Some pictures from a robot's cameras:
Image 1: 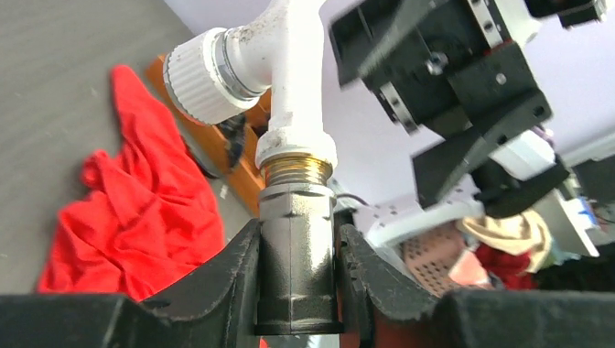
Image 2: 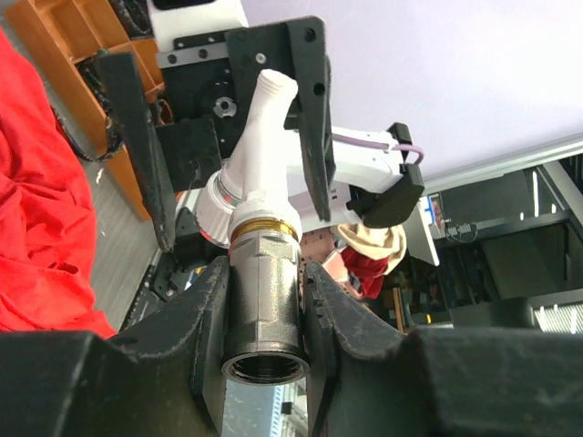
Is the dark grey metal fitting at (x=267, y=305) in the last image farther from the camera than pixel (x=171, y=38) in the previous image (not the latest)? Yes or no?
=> no
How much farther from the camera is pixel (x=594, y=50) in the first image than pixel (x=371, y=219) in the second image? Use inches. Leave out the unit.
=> 7.7
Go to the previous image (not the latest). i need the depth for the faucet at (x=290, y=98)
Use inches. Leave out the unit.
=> 5.3
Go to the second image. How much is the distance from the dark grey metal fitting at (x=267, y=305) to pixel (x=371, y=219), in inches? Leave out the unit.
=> 17.5
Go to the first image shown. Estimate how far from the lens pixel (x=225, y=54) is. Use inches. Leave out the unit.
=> 6.0
